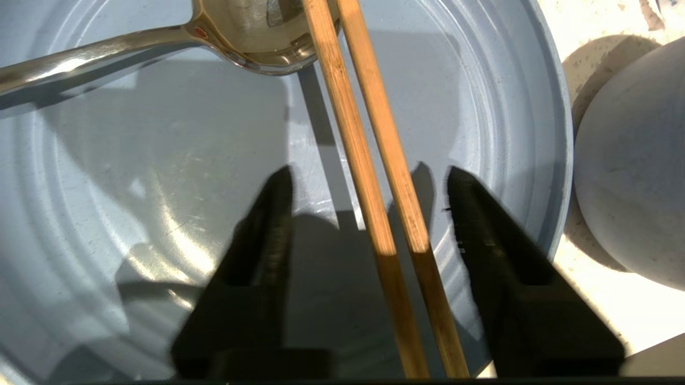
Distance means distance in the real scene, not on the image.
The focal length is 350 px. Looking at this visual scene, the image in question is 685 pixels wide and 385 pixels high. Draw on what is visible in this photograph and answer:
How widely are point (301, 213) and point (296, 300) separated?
0.033 m

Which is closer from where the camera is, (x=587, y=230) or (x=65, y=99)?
(x=65, y=99)

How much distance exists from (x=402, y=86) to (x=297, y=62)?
0.141ft

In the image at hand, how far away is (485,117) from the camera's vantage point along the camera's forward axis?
14.0cm

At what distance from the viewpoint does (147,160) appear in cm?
12.4

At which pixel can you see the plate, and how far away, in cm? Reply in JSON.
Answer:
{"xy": [134, 224], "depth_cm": 12.4}

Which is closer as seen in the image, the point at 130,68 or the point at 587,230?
the point at 130,68

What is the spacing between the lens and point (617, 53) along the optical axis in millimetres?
154

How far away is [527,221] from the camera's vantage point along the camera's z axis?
134mm

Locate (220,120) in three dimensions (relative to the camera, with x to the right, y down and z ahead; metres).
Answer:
(-0.045, -0.029, 0.128)

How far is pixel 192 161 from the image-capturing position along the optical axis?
127 millimetres

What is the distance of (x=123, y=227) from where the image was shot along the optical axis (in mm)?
123

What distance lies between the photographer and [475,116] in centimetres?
14.0

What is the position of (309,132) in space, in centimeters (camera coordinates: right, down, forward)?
(-1.2, -2.5, 13.3)

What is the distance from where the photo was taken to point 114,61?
121mm

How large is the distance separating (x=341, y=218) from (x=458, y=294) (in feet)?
0.179

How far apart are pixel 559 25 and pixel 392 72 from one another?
8.4cm
